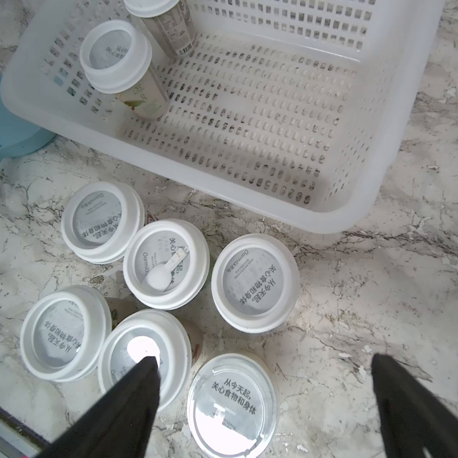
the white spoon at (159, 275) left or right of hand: left
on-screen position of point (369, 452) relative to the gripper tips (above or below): below
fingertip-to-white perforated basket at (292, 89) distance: 304mm
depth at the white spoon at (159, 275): 213mm
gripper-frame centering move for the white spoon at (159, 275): 84mm left / 41mm down
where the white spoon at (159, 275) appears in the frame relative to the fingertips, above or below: above
